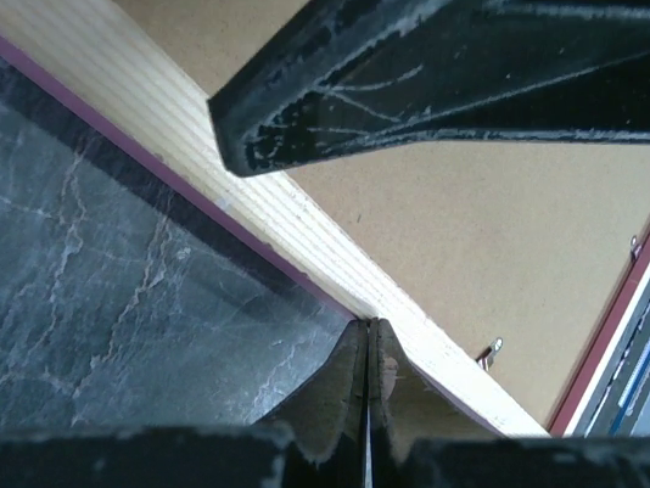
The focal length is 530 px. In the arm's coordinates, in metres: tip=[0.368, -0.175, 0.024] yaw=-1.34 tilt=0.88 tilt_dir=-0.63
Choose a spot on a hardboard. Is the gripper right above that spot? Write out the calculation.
Hardboard: at (496, 224)
Going straight down, the gripper lands at: (328, 310)
Error right in the image ≈ 0.075 m
Error up in the image ≈ 0.014 m
Image right, in the arm's axes = (cos(yaw), sin(yaw)) = (cos(-1.34), sin(-1.34)) = (0.229, -0.973)
Image up, in the arm's axes = (-sin(yaw), cos(yaw)) = (0.973, 0.229)
Move = error right · image right + error up · image up = 0.075 · (0.229, -0.973) + 0.014 · (0.973, 0.229) = (0.031, -0.070) m
Target = tip + move = (0.368, -0.175) + (0.031, -0.070) = (0.399, -0.245) m
Length of the move = √(0.031² + (-0.070)²) = 0.077 m
Lined up (within 0.02 m)? 0.077 ≥ 0.02, so no
